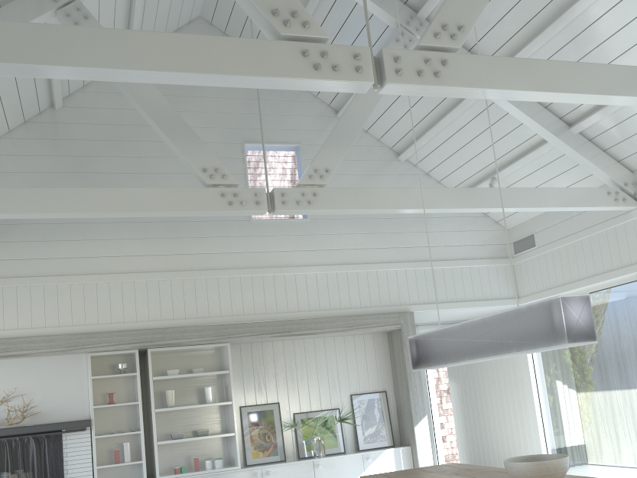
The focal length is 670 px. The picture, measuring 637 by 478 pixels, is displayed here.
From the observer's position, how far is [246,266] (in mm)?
8034

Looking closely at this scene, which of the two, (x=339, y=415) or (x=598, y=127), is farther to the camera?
(x=339, y=415)

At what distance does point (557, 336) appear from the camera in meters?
3.75

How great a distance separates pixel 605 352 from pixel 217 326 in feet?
14.7

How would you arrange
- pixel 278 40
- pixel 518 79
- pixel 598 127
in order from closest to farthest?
pixel 278 40 < pixel 518 79 < pixel 598 127

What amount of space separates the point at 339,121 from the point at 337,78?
2.64 m

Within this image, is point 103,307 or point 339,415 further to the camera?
point 339,415

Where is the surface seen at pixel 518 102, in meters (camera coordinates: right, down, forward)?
(2.02, -1.38, 7.00)

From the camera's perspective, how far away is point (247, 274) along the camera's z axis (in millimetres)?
7991

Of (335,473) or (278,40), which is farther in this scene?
(335,473)

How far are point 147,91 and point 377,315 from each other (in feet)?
13.1

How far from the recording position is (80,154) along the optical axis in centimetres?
775

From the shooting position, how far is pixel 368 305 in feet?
27.6

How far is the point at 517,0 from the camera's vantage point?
6.22 metres

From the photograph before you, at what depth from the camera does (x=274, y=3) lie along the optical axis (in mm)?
3635

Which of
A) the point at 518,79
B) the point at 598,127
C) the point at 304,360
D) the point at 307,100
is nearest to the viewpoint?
the point at 518,79

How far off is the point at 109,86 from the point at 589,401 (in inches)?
268

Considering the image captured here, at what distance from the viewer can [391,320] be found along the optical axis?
8.36m

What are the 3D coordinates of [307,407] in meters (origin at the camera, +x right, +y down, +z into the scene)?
(-0.14, 2.07, 8.17)

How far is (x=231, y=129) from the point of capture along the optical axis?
8429 mm

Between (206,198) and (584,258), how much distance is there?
15.4ft

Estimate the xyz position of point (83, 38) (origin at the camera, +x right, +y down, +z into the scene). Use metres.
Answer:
(-1.11, -0.94, 3.25)

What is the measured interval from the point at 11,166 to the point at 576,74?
5931 mm
